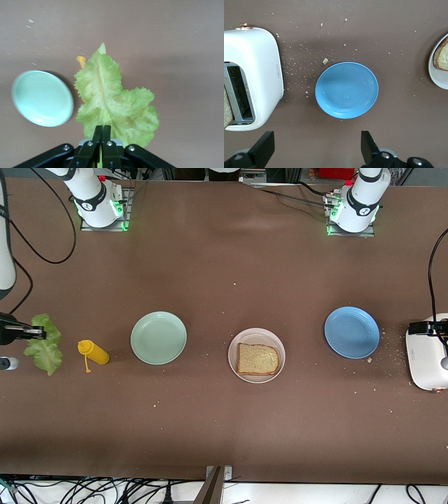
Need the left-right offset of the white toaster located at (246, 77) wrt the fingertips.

151 mm to the left

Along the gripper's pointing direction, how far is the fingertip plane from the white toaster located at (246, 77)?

Approx. 131 mm

